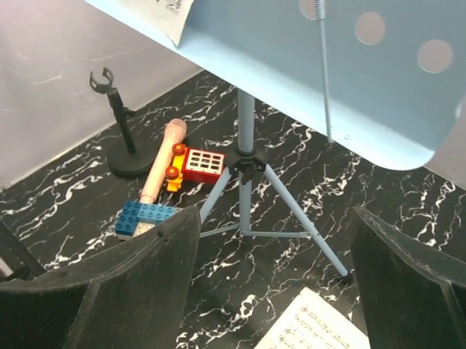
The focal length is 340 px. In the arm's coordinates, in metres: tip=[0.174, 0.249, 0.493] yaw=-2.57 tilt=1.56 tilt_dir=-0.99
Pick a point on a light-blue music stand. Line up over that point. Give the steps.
Light-blue music stand: pixel (415, 30)
Spot straight below the gripper: below the image
Error right in the image ≈ 0.079 m
Error up in the image ≈ 0.108 m
Image right, in the arm's axes = (cos(yaw), sin(yaw)) = (cos(-2.57), sin(-2.57)) = (-0.841, -0.541)
Image up, in the arm's axes = (-sin(yaw), cos(yaw)) = (0.541, -0.841)
Move = error right × image right + error up × image up = 0.079 × (-0.841, -0.541) + 0.108 × (0.541, -0.841) = (-0.008, -0.134) m
Target = tip + move = (0.174, 0.249) + (-0.008, -0.134) = (0.166, 0.115) m
Distance to move = √((-0.008)² + (-0.134)²) = 0.134 m
Lined up before moving (within 0.02 m)? 0.134 ≥ 0.02, so no
